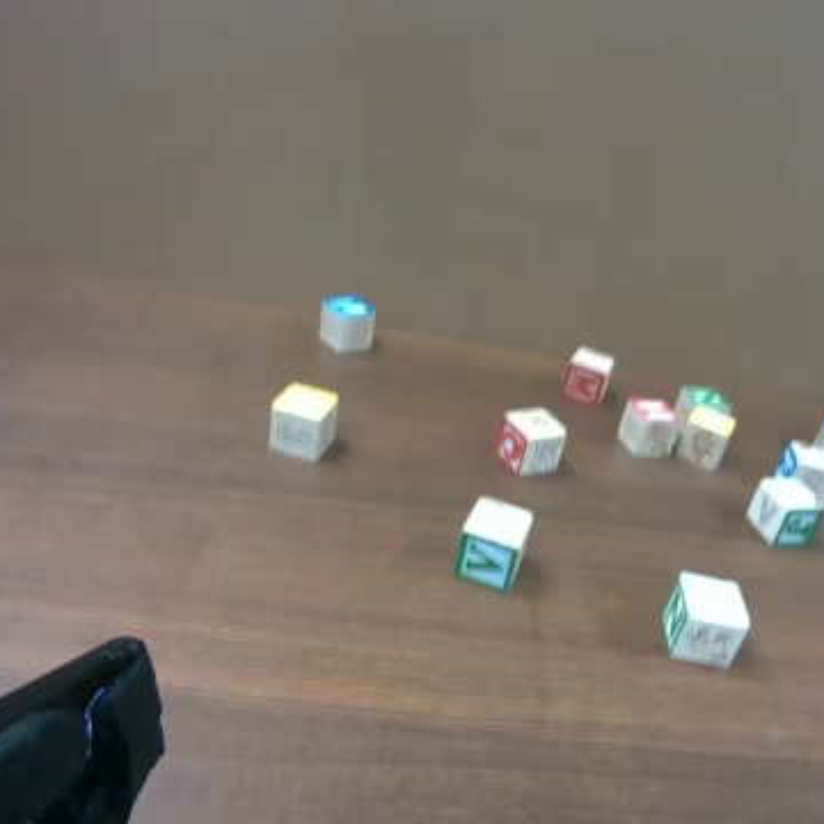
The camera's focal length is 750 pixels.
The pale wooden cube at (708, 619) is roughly 4.0 centimeters across.
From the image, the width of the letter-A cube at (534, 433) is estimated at 4.0 centimeters.
